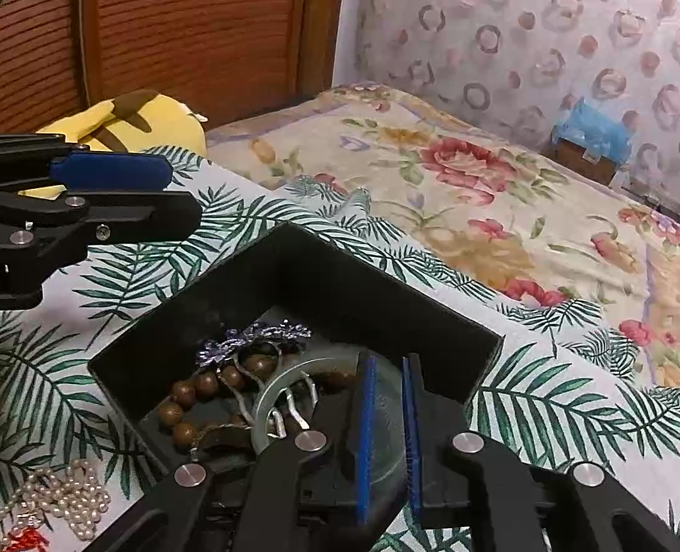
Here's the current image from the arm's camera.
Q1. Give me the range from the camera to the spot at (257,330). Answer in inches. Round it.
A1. 8 inches.

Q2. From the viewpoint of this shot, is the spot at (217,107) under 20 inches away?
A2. No.

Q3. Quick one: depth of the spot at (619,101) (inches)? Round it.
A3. 52 inches.

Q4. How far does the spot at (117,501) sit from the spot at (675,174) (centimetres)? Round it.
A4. 211 centimetres.

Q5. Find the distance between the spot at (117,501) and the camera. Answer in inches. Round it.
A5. 6 inches.

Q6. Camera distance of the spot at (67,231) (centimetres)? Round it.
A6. 9 centimetres.

